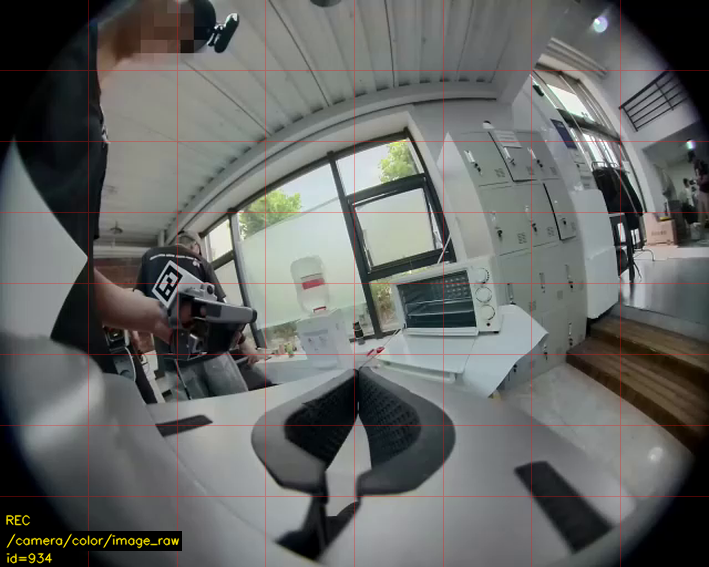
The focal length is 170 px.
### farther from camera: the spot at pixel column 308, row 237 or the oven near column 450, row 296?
The spot at pixel column 308, row 237 is more distant.

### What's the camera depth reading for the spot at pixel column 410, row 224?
5.8ft, roughly.

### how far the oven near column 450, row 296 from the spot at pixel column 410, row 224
Estimated: 4.4ft.

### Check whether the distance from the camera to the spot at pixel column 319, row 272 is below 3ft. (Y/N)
N.

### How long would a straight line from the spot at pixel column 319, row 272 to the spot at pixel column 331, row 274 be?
Around 1.7ft.

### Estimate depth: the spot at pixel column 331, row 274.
6.2ft or so.

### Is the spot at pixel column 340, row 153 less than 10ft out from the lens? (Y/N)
Y.

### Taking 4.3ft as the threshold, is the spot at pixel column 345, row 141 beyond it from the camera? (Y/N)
Y.

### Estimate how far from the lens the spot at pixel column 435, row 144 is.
I'd estimate 4.1ft.

